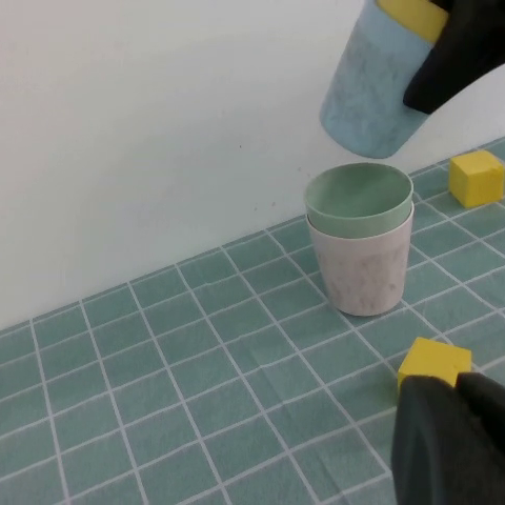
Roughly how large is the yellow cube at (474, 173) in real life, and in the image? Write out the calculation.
Real span ≈ 5.2 cm
Endpoints: (470, 152), (482, 204)
Apparent span = √((482 − 470)² + (204 − 152)²) = 53 px
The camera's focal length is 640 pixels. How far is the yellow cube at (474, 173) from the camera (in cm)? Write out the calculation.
Depth = focal length × real span / apparent span = 640 × 5.2 / 53 = 62.8 cm
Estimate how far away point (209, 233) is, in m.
0.660
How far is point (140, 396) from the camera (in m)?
0.515
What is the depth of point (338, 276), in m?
0.510
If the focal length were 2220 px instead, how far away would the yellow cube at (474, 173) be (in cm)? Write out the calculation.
Depth = focal length × real span / apparent span = 2220 × 5.2 / 53 = 217.8 cm
